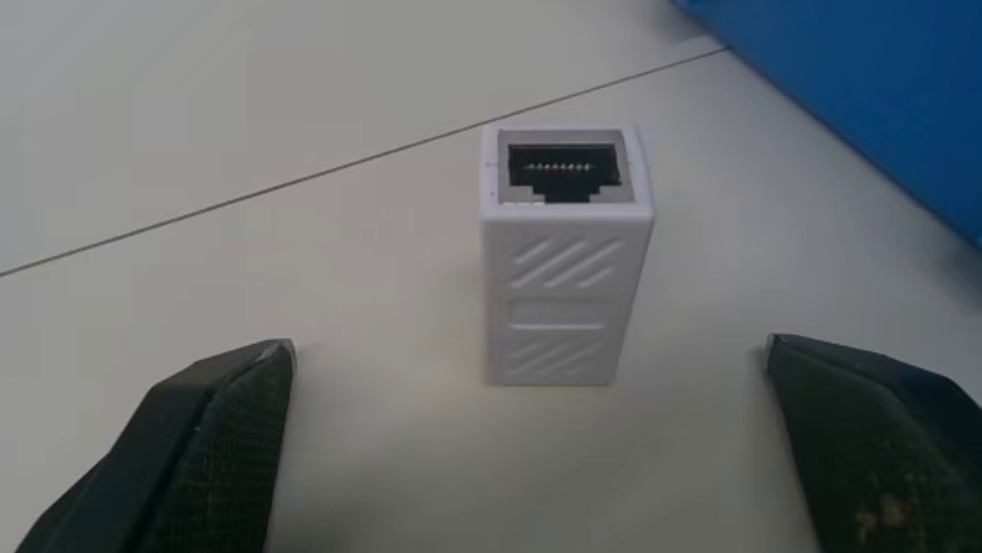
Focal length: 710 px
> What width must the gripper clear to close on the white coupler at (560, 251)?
I'd say 2.0 centimetres.
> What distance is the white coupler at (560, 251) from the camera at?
8.7 centimetres or so.
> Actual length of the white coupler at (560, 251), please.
I'd say 3.7 centimetres.
